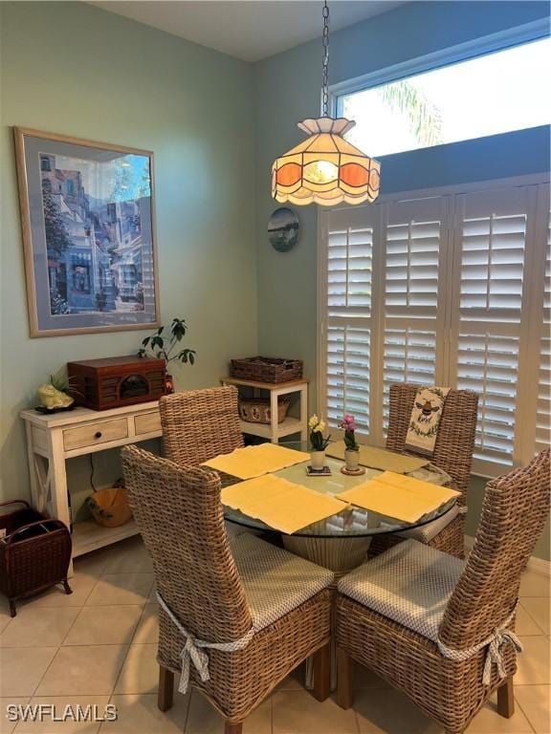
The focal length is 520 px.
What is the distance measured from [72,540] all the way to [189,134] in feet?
8.55

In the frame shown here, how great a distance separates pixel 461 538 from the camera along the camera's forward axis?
8.01 feet

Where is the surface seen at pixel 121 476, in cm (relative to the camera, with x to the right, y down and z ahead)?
(-98, 69, 328)

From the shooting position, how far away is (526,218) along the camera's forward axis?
8.41 feet

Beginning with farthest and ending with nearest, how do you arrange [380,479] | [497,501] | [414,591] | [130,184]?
[130,184]
[380,479]
[414,591]
[497,501]

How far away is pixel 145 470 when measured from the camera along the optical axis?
4.87 feet

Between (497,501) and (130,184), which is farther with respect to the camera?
(130,184)

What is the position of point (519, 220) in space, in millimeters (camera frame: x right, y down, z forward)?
(1217, -731, 2588)

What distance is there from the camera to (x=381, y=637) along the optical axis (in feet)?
5.59

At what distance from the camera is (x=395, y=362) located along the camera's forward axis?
3.13 m

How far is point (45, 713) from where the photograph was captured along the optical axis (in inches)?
74.7

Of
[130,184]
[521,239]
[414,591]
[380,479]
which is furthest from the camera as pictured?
[130,184]

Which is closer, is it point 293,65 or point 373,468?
point 373,468

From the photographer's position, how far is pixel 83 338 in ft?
9.88

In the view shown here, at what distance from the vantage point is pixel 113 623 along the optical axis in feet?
7.88

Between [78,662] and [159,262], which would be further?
[159,262]

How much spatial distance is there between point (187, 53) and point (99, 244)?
1.41 m

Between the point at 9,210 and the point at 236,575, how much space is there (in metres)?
2.21

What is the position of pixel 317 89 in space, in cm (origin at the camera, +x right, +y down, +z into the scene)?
(27, -180, 337)

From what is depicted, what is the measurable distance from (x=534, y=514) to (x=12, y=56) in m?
3.07

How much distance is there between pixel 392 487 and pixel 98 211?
7.34 ft

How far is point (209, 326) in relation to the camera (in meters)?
3.67

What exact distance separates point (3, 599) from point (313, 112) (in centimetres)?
337
